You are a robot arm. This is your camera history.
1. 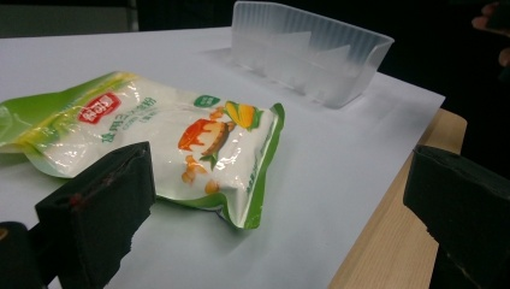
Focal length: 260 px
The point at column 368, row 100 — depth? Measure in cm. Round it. Looks like 43 centimetres.
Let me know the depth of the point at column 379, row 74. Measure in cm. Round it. Depth: 57 centimetres.
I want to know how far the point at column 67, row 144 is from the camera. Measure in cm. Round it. Its depth is about 19 centimetres.
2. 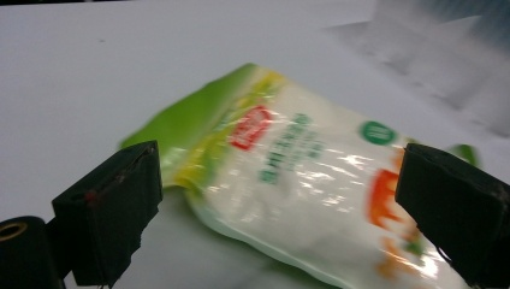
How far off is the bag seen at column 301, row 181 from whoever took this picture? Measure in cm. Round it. About 16 centimetres.
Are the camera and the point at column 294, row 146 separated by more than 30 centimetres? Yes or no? No.
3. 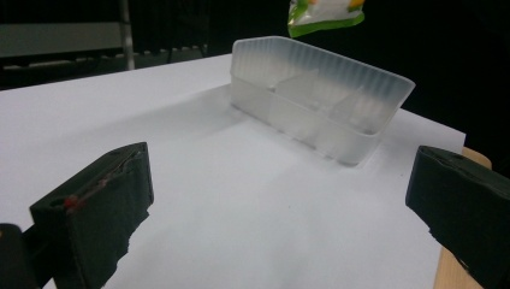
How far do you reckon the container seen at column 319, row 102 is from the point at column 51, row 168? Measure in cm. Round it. My estimate is 38 centimetres.
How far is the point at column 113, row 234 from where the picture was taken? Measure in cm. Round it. Its depth is about 7 centimetres.
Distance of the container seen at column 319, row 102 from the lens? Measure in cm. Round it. 45 centimetres or so.
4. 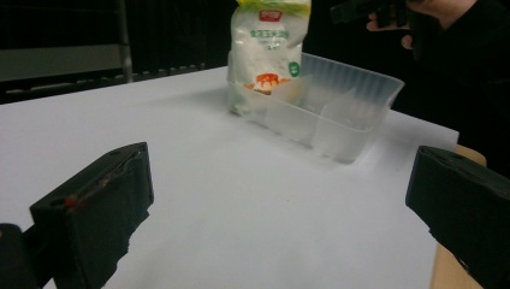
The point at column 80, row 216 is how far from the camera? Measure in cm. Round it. 6 centimetres or so.
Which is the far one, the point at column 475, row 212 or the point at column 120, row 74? Farther: the point at column 120, row 74
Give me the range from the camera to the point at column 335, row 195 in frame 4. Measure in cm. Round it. Somewhere near 28 centimetres.
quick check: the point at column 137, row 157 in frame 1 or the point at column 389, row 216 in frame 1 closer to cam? It's the point at column 137, row 157 in frame 1.
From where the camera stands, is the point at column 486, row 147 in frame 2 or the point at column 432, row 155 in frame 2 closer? It looks like the point at column 432, row 155 in frame 2 is nearer.
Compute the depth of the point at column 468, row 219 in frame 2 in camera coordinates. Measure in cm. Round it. I'd estimate 7 centimetres.
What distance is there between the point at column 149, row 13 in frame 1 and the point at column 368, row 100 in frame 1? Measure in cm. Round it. About 229 centimetres, straight-line.
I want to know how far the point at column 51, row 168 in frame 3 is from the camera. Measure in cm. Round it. The camera is 24 centimetres from the point at column 51, row 168 in frame 3.
